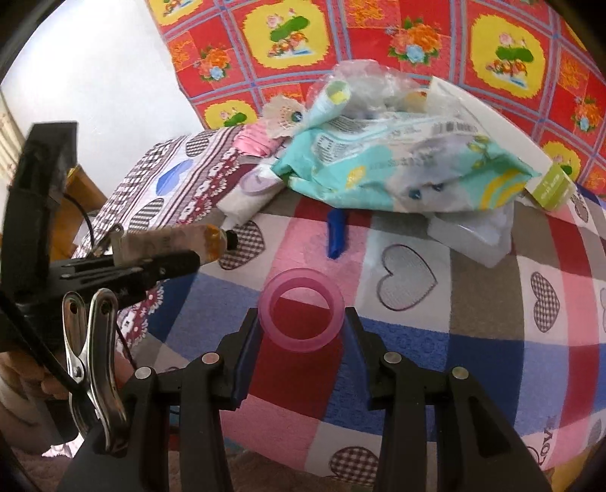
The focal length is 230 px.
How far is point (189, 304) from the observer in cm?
19.3

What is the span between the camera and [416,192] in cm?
12.9

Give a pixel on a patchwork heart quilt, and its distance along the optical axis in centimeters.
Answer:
(473, 340), 12.7 centimeters

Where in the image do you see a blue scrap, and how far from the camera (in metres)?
(336, 233), 0.191 metres

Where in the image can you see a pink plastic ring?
[302, 314]

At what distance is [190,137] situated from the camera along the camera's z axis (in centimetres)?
38.5

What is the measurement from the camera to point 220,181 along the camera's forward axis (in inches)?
11.03

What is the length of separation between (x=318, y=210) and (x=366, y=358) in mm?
164

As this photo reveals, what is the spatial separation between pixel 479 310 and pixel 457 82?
0.891 ft

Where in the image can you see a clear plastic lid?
(470, 235)

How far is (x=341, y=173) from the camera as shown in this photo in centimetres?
18.3

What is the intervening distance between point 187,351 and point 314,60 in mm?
365

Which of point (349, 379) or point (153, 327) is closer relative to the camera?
point (349, 379)

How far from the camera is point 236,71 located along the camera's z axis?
26.8cm

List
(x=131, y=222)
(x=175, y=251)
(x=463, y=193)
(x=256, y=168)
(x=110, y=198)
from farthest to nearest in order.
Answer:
(x=110, y=198) > (x=131, y=222) > (x=256, y=168) > (x=175, y=251) > (x=463, y=193)

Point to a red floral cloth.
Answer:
(398, 34)

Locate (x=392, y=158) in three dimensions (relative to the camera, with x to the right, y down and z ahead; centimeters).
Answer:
(5.7, -6.2, 13.5)

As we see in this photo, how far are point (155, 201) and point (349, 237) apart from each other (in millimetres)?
293

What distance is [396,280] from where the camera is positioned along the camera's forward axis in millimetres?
168

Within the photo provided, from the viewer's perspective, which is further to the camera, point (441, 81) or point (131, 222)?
point (131, 222)

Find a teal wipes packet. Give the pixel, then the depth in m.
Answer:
[398,170], 0.129 m

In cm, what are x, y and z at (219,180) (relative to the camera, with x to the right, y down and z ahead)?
(-11.1, -9.7, 28.3)

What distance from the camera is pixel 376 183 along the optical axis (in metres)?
0.139
